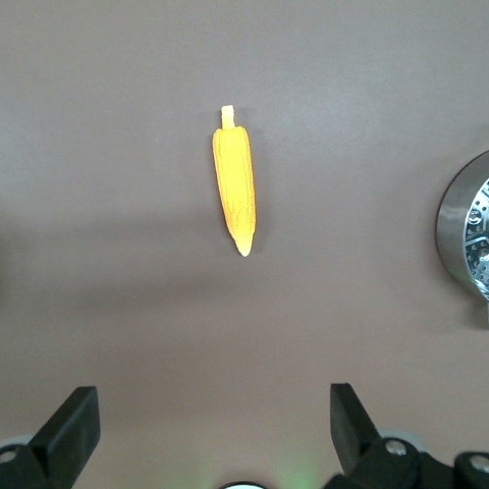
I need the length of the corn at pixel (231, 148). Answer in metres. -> 0.207m
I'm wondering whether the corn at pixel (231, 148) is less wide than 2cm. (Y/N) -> N
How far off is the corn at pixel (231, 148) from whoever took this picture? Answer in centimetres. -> 53.1cm
